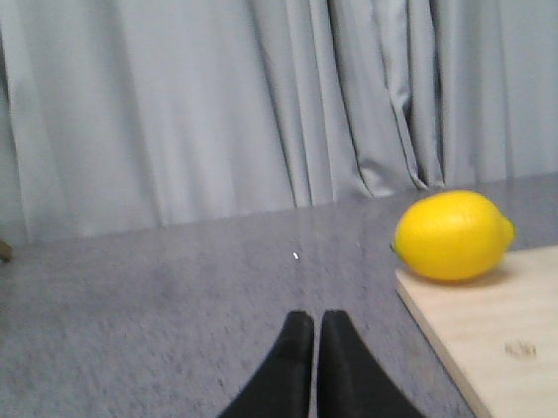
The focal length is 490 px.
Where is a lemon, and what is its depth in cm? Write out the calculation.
Location: (454, 234)
Opposite edges: (416, 272), (489, 200)
Size in pixels = √((489 - 416)² + (272 - 200)²) = 103 px
Physical size ≈ 7.6 cm
Depth = focal length × physical size / size in pixels = 490 × 7.6 / 103 = 36.2 cm
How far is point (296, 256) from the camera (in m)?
0.529
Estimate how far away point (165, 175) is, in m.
0.703
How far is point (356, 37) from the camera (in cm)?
66.0
